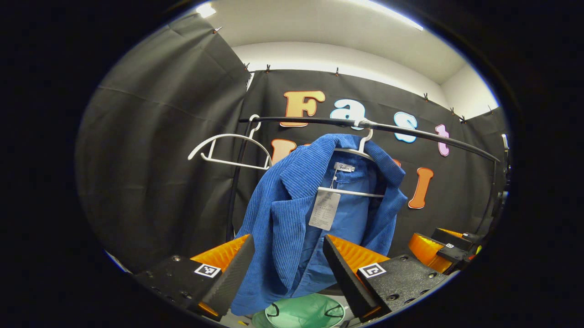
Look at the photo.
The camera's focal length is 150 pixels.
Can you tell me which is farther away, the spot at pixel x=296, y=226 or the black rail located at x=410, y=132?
The black rail located at x=410, y=132
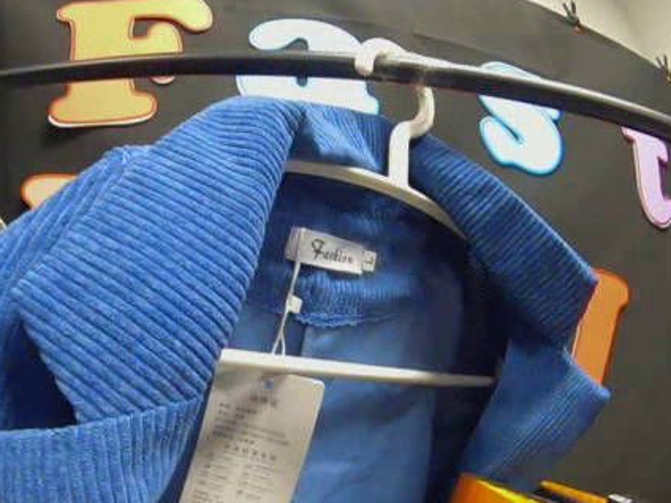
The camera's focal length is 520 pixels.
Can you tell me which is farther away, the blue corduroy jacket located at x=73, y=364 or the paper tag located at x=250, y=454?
The paper tag
